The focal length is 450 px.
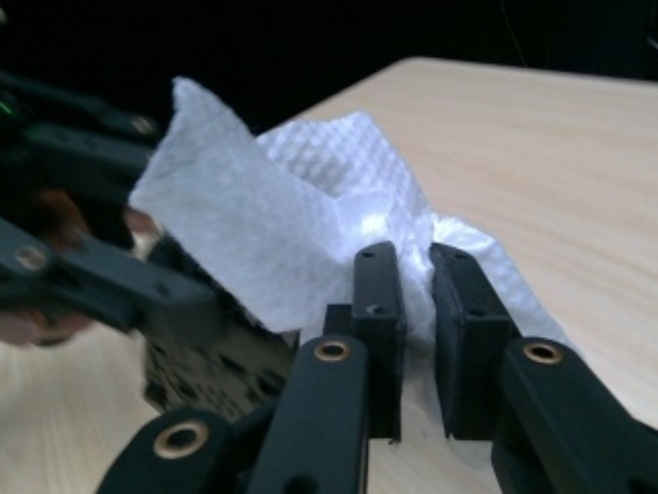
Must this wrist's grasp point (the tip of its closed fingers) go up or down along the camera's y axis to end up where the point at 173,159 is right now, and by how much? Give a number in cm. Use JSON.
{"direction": "up", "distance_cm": 2.5}

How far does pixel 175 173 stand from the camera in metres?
0.086

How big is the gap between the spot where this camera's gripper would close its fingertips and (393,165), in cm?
4.2

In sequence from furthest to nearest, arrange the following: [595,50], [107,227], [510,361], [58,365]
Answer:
[595,50] → [58,365] → [107,227] → [510,361]

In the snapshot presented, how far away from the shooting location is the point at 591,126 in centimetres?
34.7

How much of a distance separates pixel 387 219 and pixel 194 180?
46mm

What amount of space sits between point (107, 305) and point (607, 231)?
0.870 ft

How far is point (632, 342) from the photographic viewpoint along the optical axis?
20.0 centimetres

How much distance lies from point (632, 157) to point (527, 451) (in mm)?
322

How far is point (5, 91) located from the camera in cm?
15.6

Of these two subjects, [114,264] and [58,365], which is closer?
[114,264]

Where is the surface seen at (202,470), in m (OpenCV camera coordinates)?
(-0.014, 0.025, 0.051)

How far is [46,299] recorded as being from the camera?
122 mm

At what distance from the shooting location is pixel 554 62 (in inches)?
51.23

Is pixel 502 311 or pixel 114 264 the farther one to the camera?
pixel 114 264

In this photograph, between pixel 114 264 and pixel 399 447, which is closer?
pixel 114 264

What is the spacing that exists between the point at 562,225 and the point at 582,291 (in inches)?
2.25

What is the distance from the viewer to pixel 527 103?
15.94 inches

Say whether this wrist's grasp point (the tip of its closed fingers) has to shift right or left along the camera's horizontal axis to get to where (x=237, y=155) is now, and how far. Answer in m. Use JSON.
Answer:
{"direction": "left", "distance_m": 0.036}

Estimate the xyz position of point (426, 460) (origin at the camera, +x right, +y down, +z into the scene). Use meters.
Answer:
(0.042, 0.091, 0.186)

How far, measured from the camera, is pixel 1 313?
123mm

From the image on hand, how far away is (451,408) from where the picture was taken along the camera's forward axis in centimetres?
7.7

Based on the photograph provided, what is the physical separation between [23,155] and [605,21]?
145.4 centimetres

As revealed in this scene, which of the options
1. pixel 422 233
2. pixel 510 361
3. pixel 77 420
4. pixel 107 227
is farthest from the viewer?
pixel 77 420

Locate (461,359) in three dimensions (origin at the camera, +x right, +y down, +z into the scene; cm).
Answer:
(2.2, 1.9, 7.3)

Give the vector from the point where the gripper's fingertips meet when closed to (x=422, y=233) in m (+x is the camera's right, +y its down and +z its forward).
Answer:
(0.006, -0.012, 0.003)

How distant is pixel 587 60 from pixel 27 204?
1.482 metres
